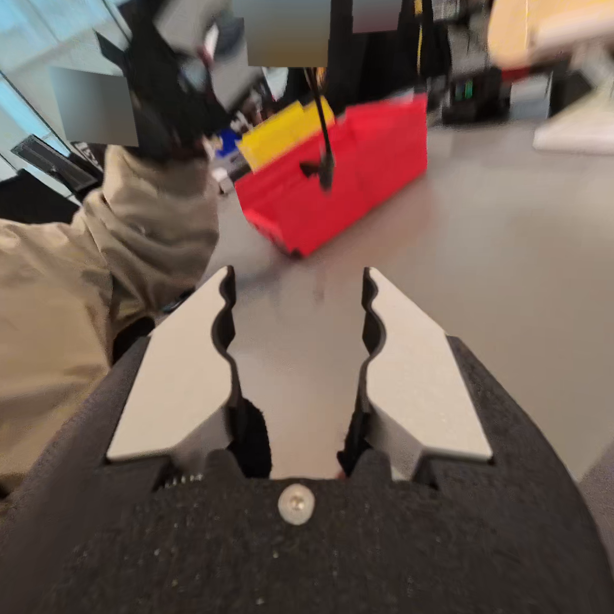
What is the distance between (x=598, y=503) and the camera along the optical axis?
168 mm

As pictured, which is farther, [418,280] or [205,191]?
[205,191]

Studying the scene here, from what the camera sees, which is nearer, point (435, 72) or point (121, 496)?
point (121, 496)

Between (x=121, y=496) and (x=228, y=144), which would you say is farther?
(x=228, y=144)

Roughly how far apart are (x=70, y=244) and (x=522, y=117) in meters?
0.719

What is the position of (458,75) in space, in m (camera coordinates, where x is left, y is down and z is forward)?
(-0.274, -0.420, 0.530)

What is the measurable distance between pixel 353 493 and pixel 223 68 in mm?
313

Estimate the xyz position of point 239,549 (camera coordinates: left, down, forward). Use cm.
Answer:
(1.0, 3.6, 4.6)

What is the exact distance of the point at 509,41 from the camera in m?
0.362

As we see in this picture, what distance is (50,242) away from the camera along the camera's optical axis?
0.372 metres

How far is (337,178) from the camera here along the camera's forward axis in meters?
0.422

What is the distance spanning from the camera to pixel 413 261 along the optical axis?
362mm

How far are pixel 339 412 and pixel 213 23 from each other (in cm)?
33.7

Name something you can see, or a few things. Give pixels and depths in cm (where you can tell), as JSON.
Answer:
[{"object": "black cable", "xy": [321, 127]}, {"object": "yellow bin", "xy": [277, 131], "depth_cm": 89.5}, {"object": "red bin", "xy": [369, 173], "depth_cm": 44.8}, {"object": "grey table", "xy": [485, 250], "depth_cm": 32.7}]

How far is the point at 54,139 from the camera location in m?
4.012

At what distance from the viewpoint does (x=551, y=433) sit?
197 mm

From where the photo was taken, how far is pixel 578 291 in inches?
9.96

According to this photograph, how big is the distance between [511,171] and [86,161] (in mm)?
2524
